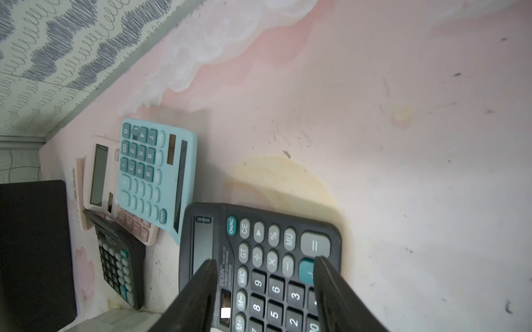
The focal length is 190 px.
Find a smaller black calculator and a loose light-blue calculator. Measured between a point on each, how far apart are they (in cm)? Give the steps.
Smaller black calculator: pixel (120, 267), depth ≈ 29.1 cm
Loose light-blue calculator: pixel (156, 175), depth ≈ 22.1 cm
Gap in the image plane ≈ 16.8 cm
Depth gap = 29.1 - 22.1 = 7.0 cm
Total distance = √(gap in the image plane² + depth gap²) = √(16.8² + 7.0²) = 18.2 cm
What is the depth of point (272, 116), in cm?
17.7
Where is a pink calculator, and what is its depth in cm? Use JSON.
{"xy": [98, 172], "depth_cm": 29.3}
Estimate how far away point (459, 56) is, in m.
0.116
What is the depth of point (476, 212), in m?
0.115
